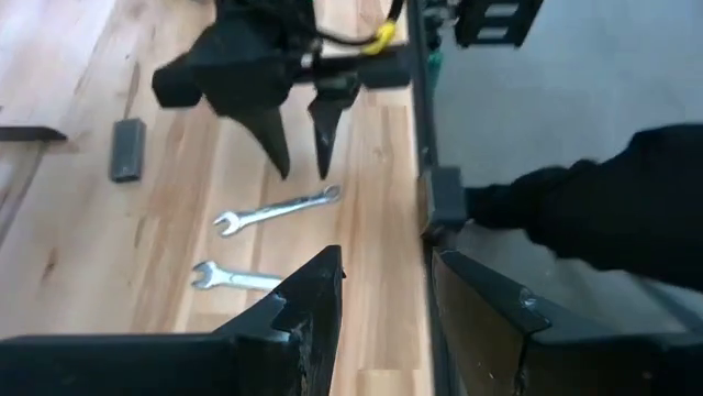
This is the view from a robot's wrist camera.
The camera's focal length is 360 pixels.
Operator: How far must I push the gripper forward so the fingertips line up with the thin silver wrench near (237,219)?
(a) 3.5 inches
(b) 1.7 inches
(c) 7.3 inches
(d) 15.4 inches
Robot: c
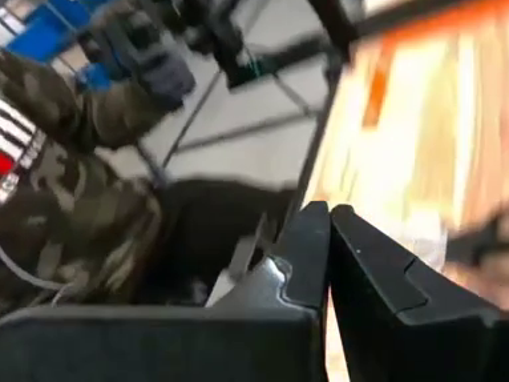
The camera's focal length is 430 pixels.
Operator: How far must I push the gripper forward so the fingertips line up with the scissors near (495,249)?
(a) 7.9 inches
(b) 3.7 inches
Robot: a
